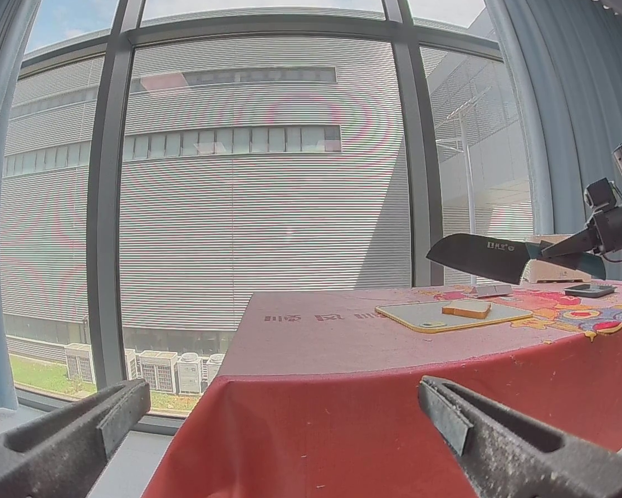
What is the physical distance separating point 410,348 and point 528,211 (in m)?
1.54

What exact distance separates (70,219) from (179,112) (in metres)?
0.77

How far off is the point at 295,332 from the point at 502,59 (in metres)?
1.97

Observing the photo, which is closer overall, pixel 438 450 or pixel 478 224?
pixel 438 450

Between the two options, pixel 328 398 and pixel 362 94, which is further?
pixel 362 94

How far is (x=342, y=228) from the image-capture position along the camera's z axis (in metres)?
1.33

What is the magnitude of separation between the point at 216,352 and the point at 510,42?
7.141 ft

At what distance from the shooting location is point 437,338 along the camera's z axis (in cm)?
38.5

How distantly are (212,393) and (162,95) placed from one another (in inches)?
57.79

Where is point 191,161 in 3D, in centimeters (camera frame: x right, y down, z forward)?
(-54.8, -40.9, 124.0)

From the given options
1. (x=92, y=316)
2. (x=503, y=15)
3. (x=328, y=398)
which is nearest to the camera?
(x=328, y=398)

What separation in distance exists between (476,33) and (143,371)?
2.63m

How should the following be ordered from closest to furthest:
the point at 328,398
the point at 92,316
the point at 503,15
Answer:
the point at 328,398 → the point at 92,316 → the point at 503,15

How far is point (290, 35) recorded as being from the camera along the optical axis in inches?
50.12

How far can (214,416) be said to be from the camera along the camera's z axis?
228mm

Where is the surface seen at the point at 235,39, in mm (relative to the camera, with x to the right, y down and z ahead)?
(-356, -1071, 1244)

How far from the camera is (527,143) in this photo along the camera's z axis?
1.23m

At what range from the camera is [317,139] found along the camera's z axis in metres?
1.31

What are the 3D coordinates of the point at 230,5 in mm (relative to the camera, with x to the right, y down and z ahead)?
(-396, -1311, 1233)

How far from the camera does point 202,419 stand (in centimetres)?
21.9

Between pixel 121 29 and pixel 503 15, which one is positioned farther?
pixel 503 15

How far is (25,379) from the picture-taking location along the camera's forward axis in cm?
113.2

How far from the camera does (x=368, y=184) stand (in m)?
1.34
